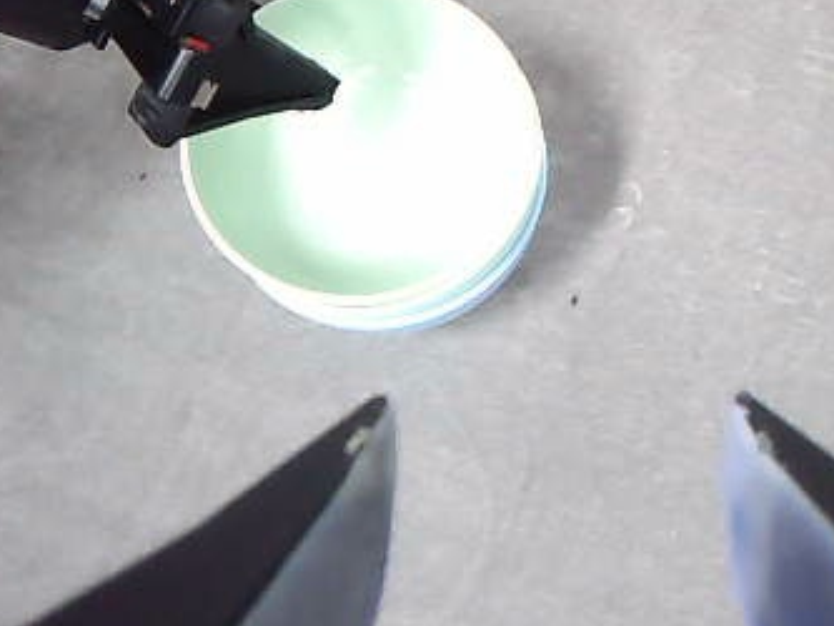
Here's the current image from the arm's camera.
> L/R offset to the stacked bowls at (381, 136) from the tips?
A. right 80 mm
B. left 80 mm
B.
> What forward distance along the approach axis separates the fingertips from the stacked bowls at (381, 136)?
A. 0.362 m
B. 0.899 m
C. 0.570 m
A.
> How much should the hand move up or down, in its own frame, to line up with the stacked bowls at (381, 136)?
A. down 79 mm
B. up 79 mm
A.
